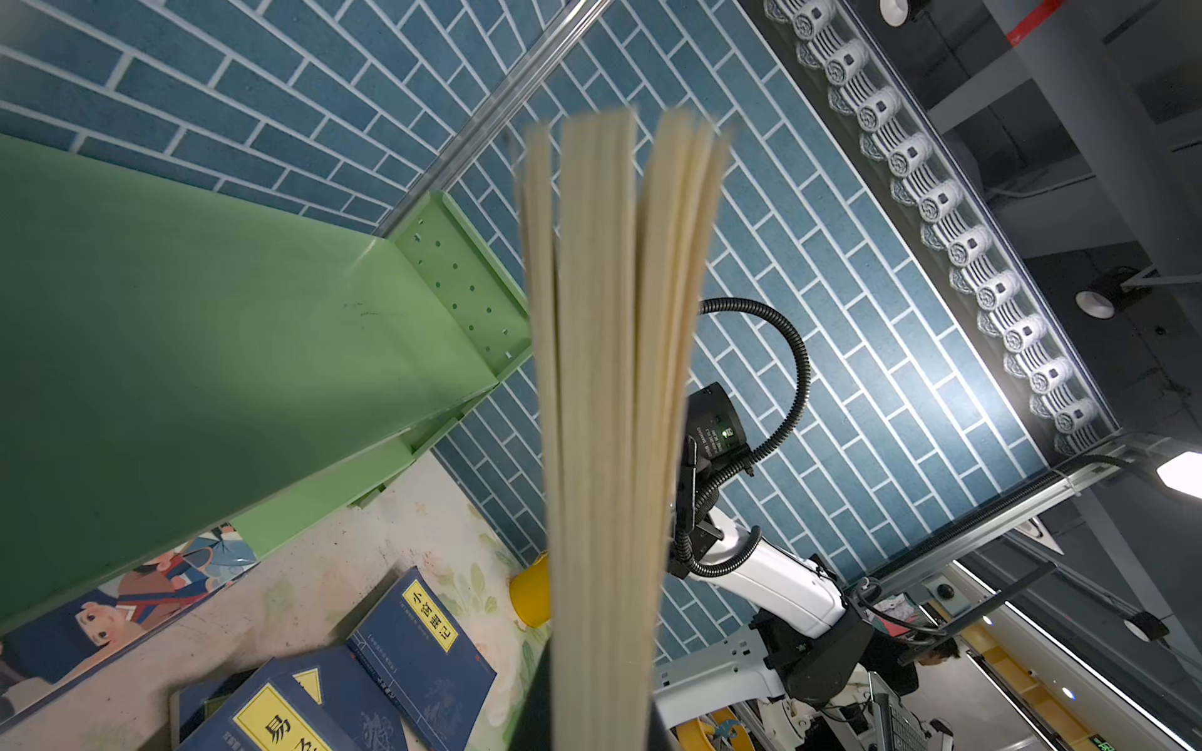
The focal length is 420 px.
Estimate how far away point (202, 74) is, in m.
0.392
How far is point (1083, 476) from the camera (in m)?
0.669
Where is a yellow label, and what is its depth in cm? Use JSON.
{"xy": [419, 598], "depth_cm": 55.2}
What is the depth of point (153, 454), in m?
0.167
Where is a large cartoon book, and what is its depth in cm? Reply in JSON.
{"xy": [164, 592], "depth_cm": 24.4}
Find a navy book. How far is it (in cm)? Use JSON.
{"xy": [419, 655], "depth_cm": 50.8}
